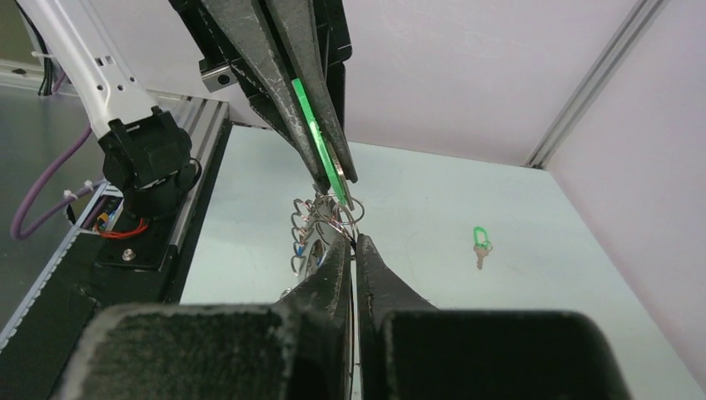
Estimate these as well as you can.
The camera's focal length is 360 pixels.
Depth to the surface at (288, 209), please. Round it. Somewhere near 56 cm.
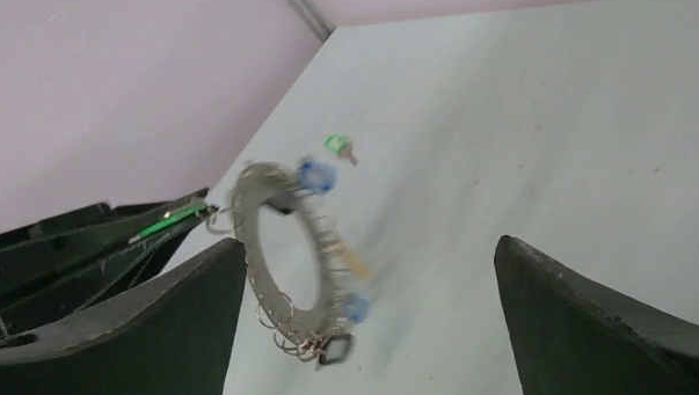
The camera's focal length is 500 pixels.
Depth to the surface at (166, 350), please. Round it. Somewhere near 9 cm.
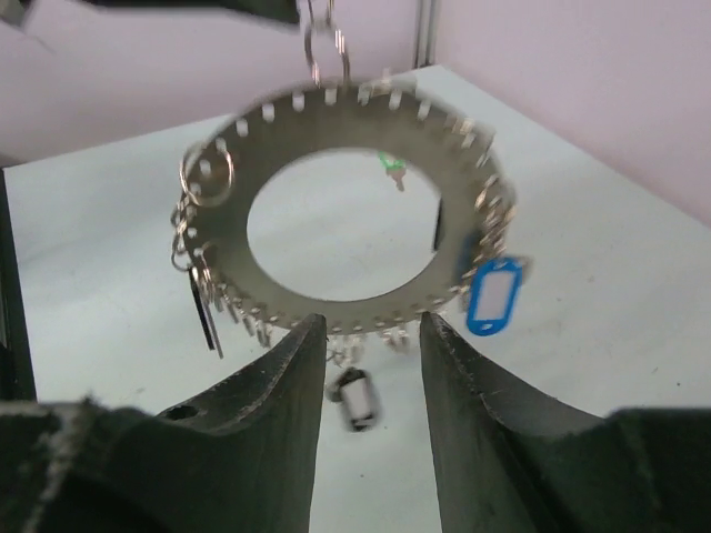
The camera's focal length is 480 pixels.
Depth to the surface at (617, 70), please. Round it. Somewhere near 59 cm.
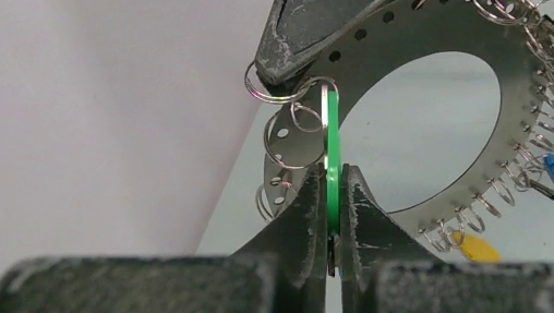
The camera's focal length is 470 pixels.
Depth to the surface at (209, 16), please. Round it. Somewhere near 69 cm.
